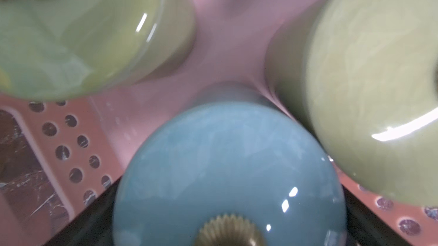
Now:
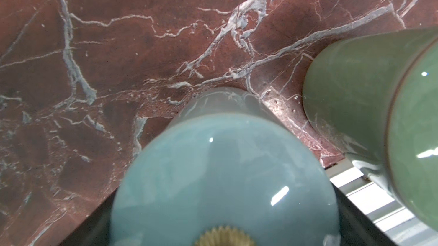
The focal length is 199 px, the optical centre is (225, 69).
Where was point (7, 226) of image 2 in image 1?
out of view
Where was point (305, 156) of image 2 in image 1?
moved
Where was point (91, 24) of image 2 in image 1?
out of view
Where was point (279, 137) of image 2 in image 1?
moved
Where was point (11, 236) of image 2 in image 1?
out of view
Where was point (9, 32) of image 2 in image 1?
out of view
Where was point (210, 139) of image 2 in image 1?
moved
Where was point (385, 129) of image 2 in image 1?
moved
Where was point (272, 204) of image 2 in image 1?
moved
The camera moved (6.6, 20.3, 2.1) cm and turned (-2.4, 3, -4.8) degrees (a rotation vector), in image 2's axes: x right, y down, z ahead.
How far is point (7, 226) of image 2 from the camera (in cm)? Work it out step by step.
In image 1: out of view, so can't triangulate
Depth by eye ~ 15.6 cm
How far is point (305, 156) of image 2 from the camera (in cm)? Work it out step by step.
In image 1: it moved, so can't triangulate
Depth by eye ~ 6.7 cm
